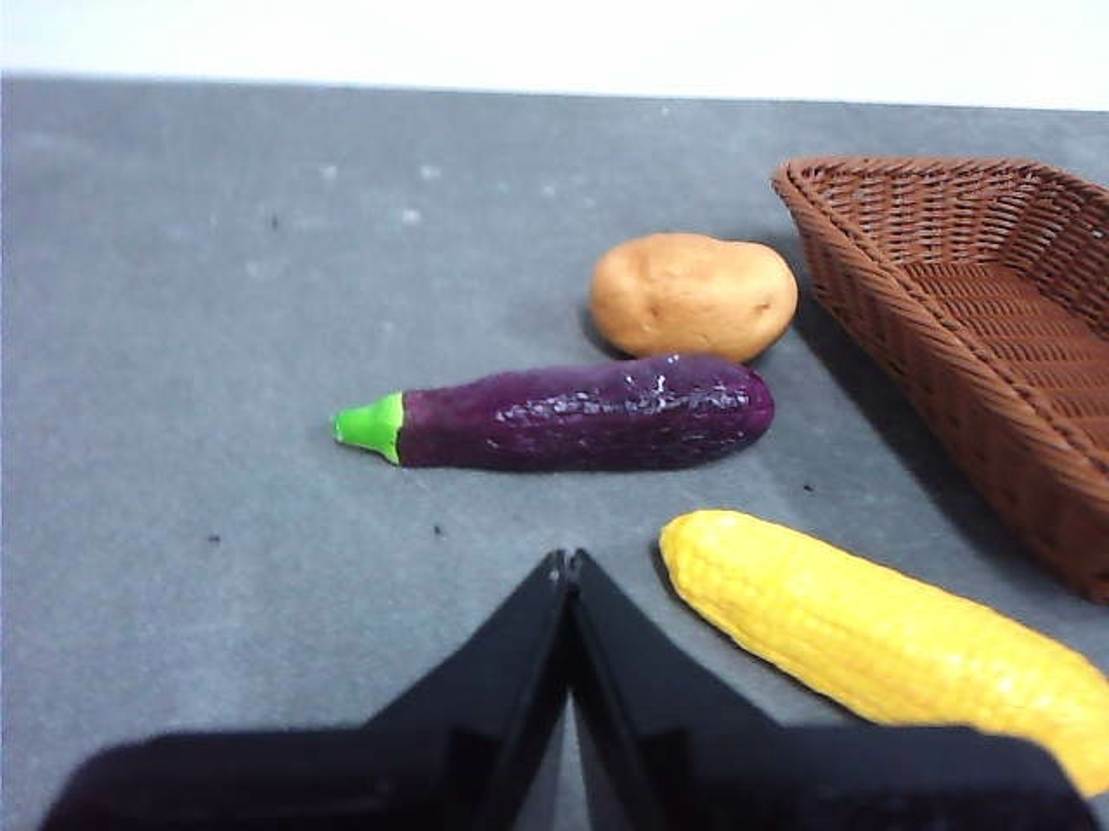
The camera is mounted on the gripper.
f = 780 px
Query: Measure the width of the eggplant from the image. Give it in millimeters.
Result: It measures about 38 mm.
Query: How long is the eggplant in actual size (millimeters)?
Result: Best guess, 164 mm.
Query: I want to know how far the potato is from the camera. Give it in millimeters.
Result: Roughly 342 mm.
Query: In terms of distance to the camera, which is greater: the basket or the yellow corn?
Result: the basket
